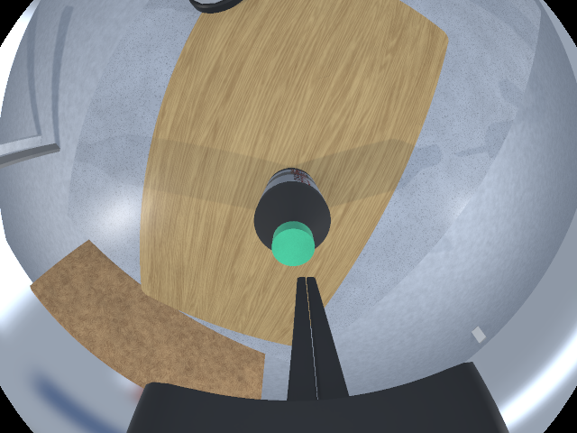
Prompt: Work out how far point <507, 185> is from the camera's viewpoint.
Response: 1014 millimetres or so.

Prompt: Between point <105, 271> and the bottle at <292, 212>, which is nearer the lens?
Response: I'd say the bottle at <292, 212>.

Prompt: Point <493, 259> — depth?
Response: Roughly 1271 millimetres from the viewpoint.

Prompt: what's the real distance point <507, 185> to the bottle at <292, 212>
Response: 1999 millimetres

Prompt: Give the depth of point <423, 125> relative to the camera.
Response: The depth is 242 millimetres.

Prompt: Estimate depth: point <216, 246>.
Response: Approximately 313 millimetres.

